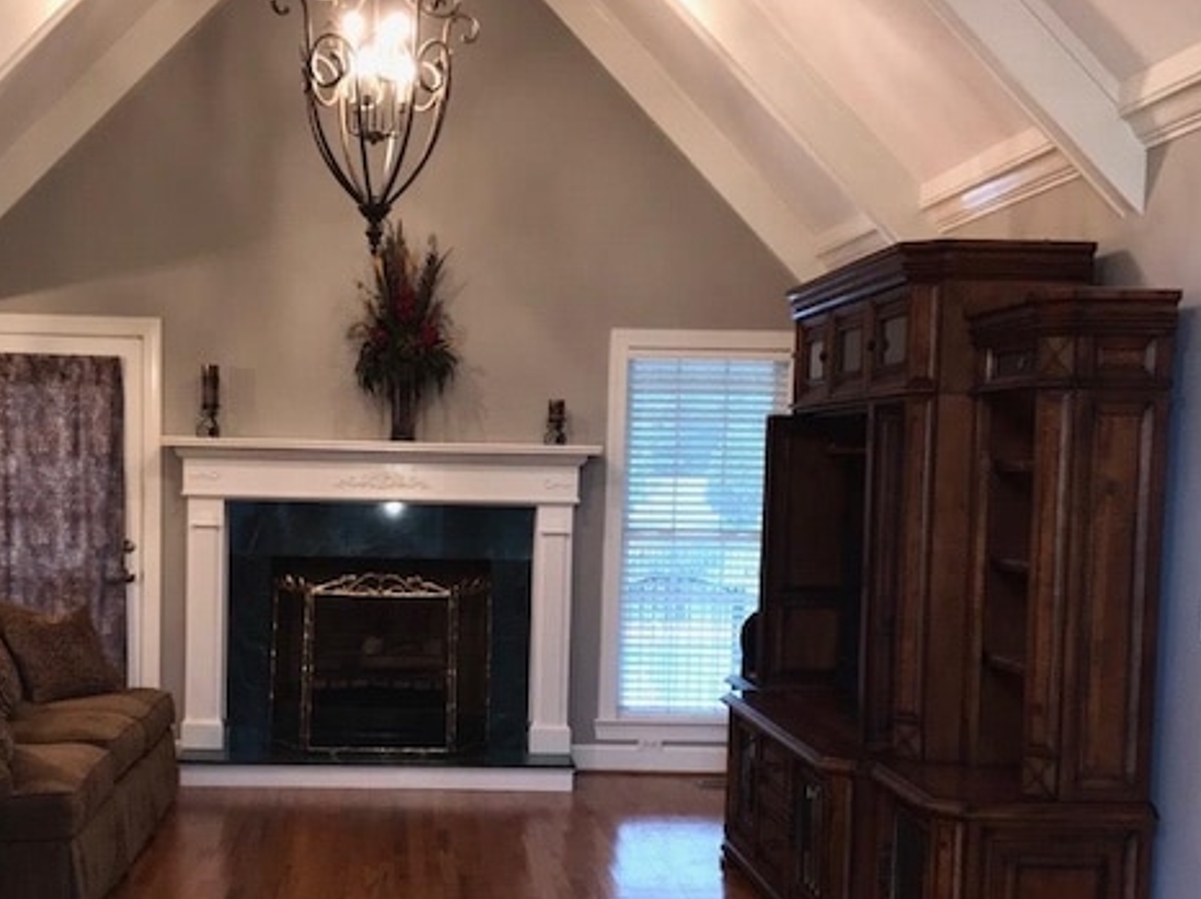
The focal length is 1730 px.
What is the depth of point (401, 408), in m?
8.586
